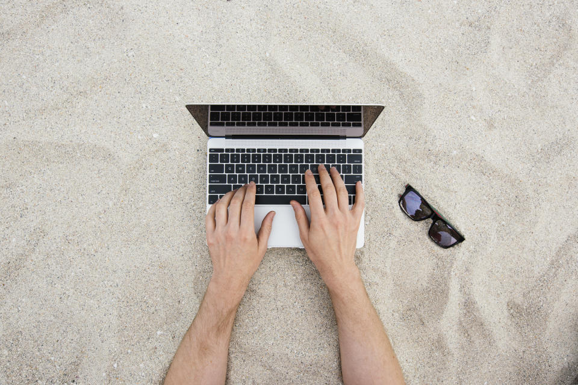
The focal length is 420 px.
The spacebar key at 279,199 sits 72.6 cm from the camera.
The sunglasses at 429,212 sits 77.1 cm from the camera.
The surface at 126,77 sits 78.3 cm from the camera.
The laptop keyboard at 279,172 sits 72.8 cm from the camera.
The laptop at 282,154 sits 72.9 cm from the camera.
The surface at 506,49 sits 79.5 cm from the camera.
